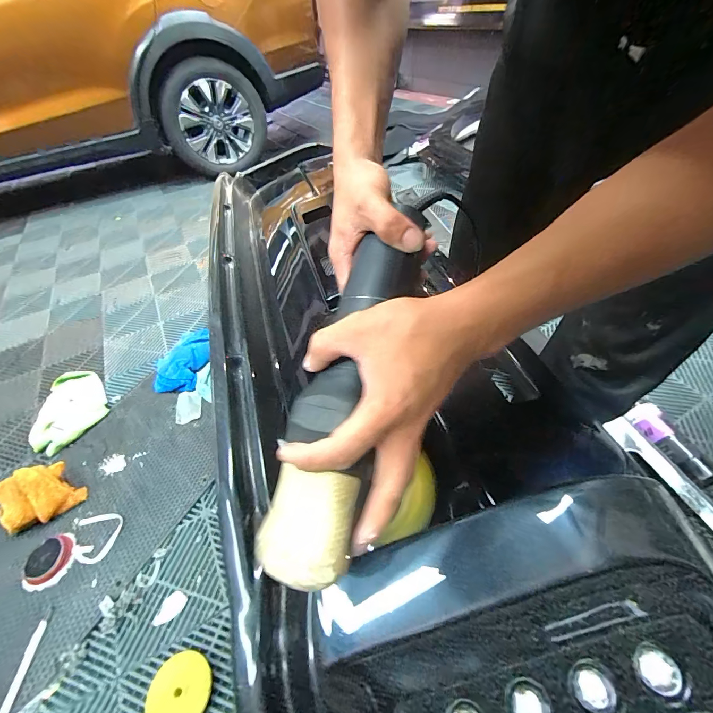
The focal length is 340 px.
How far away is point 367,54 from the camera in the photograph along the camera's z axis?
308mm

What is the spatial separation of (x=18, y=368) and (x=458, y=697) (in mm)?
1431

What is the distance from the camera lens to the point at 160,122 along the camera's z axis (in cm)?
178.5

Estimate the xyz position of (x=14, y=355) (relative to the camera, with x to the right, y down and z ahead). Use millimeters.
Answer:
(-1118, -4, 1109)

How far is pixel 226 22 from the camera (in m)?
1.786

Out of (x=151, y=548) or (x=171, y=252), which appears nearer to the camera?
(x=151, y=548)

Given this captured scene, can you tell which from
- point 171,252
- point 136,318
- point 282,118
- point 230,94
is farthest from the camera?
point 282,118

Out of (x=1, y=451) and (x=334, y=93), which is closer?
(x=334, y=93)

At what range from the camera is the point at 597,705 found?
232mm

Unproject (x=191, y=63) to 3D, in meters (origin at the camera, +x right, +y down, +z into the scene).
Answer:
(-0.858, -1.523, 1.765)

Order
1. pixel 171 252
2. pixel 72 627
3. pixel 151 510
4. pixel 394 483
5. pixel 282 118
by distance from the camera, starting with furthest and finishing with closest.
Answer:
pixel 282 118, pixel 171 252, pixel 151 510, pixel 72 627, pixel 394 483

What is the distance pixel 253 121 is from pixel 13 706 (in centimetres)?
246.8

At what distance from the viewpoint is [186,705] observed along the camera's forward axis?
53.2cm

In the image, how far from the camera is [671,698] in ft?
0.752

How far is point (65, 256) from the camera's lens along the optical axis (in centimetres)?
153.8

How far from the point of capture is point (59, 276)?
143.7cm

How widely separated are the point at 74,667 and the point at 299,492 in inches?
28.88

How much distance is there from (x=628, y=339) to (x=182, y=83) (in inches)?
91.25

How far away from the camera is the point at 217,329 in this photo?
434mm

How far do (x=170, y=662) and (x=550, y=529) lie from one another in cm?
67.6

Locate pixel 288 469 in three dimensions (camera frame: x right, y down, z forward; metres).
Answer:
(-0.047, 0.079, 0.238)

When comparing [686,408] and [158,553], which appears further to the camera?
[686,408]

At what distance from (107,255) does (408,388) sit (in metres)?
1.836
